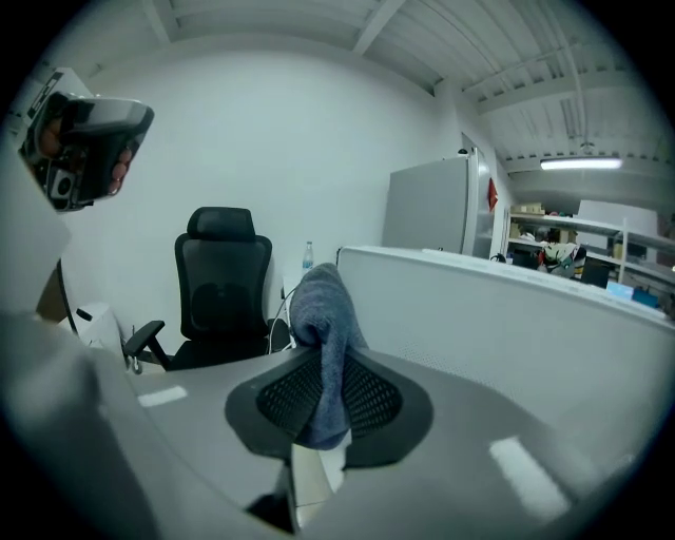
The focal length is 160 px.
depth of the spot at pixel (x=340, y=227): 1.009 meters
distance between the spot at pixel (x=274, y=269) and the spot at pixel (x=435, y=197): 0.978 meters
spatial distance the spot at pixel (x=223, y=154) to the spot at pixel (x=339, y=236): 0.875 meters
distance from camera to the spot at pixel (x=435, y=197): 0.691 meters
